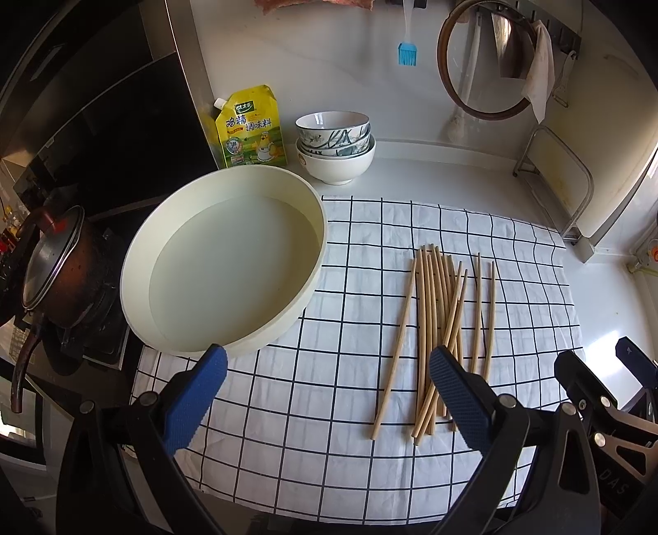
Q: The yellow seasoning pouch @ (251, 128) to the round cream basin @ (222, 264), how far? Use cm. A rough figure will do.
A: Roughly 28cm in a straight line.
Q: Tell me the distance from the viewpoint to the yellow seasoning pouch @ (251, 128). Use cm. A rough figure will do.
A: I'd estimate 41cm.
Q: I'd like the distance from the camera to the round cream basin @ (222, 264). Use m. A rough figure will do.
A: The depth is 0.32m.
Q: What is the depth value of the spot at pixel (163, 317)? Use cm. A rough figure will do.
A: Roughly 28cm from the viewpoint.
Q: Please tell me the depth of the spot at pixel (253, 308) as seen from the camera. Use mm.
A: Depth: 287mm.
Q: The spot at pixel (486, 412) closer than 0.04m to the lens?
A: no
